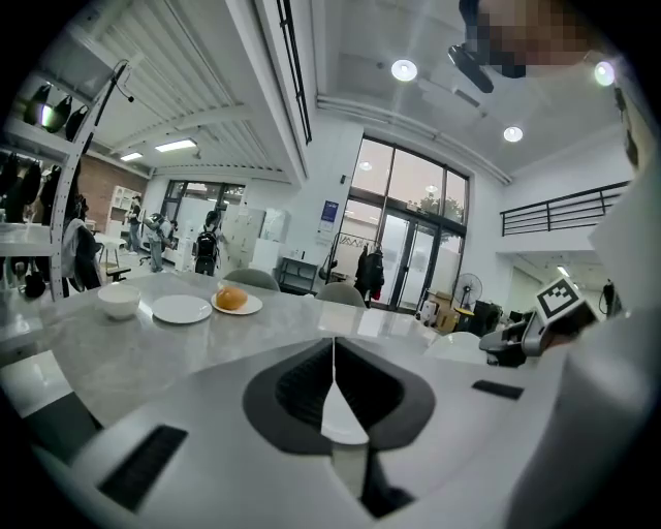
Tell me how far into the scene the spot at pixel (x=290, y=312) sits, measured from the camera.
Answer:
about 0.51 m
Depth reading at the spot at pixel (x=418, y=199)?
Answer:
about 3.60 m
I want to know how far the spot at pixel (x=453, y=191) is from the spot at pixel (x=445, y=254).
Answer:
about 1.93 m
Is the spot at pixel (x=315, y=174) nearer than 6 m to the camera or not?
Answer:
yes
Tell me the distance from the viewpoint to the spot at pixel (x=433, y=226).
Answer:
about 3.64 m
